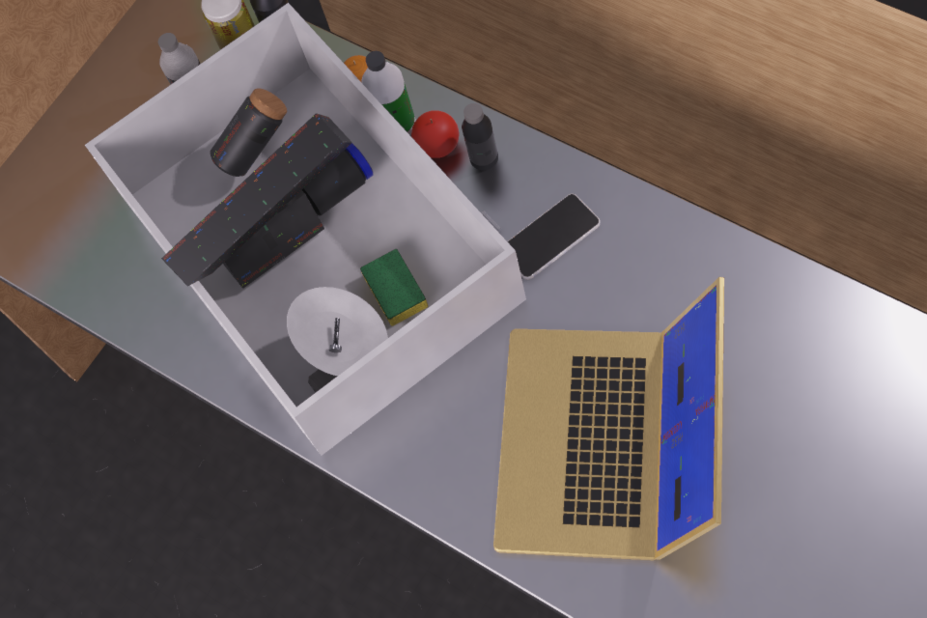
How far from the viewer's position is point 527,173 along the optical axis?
2.328 meters

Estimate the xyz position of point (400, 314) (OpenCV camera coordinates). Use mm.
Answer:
(-98, 8, 2221)

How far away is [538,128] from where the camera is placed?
3097 mm

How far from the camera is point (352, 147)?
2.307m

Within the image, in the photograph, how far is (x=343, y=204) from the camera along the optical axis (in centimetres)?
234.7

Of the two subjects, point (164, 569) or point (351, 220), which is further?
point (164, 569)

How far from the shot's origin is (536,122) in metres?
3.074

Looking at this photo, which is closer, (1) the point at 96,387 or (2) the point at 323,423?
(2) the point at 323,423

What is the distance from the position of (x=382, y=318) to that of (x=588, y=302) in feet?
1.064

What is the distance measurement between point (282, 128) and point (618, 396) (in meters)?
0.752

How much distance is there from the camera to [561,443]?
2117 mm

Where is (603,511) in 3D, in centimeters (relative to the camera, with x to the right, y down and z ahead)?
(20.2, 29.3, 206.5)

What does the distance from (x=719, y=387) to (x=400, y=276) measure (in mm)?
573

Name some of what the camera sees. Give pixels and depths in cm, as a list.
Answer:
- jar (338, 180): 229.2 cm

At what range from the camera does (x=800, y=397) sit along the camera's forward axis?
2109mm

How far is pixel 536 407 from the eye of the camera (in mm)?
2145

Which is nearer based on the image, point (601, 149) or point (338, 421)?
point (338, 421)

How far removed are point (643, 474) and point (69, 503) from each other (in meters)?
1.339
